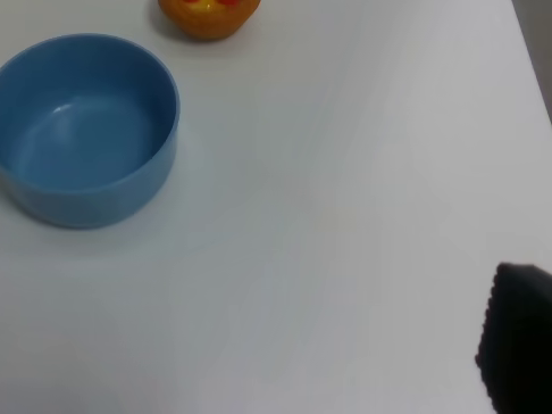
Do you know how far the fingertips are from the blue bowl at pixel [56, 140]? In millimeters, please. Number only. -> 322
